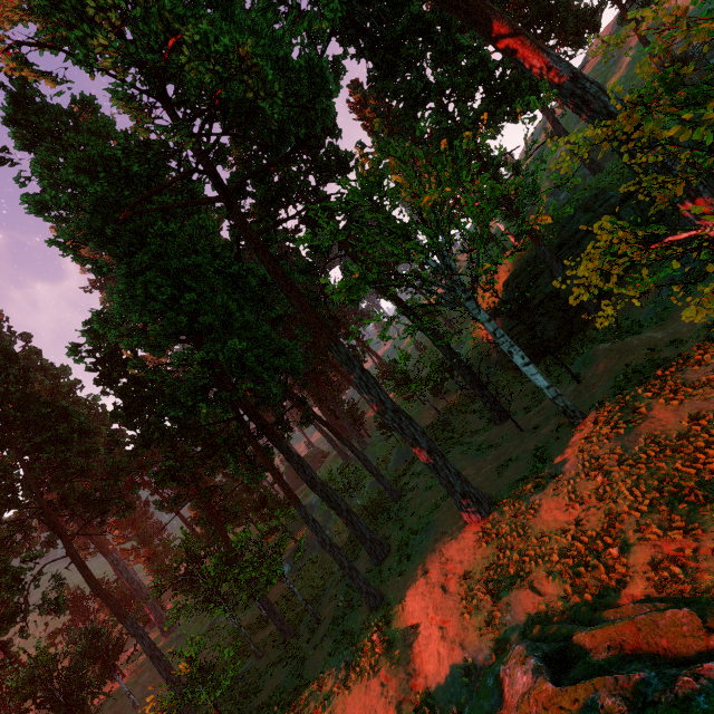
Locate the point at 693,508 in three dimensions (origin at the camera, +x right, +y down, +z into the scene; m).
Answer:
(9.65, 4.34, 10.24)

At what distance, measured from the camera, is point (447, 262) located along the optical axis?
17969mm

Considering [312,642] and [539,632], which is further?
[312,642]

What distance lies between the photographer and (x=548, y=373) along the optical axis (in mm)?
26250

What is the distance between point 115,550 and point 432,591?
79.4 metres

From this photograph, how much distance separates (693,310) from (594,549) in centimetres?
1030

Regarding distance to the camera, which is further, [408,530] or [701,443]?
[408,530]

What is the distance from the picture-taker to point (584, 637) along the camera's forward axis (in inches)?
312

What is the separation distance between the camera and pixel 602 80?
54375mm

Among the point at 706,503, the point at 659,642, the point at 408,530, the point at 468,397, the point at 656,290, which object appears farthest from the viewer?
the point at 468,397

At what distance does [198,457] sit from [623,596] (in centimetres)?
2406

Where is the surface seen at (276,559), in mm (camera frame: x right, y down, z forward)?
(-4768, 11938, 21047)

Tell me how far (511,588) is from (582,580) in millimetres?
2495

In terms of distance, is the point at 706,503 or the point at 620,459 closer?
the point at 706,503

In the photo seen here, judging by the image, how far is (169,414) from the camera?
19.5 metres

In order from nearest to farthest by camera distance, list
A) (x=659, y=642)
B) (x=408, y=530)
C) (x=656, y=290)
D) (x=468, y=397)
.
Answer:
(x=659, y=642), (x=408, y=530), (x=656, y=290), (x=468, y=397)

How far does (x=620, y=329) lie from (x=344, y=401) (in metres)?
31.2

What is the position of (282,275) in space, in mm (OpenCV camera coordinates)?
(-3760, -4156, 18094)

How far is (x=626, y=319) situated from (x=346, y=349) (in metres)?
20.4

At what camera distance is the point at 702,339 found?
54.9 feet

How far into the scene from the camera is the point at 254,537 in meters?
53.6

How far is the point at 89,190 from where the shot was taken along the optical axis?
1809 centimetres

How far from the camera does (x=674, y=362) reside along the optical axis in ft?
53.2
